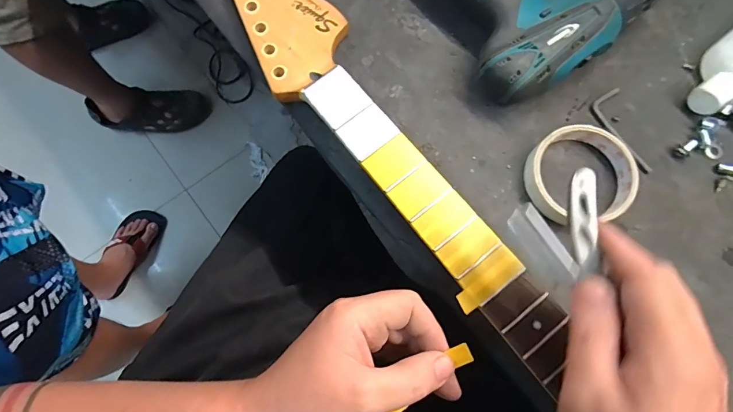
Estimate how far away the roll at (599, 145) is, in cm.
33.3
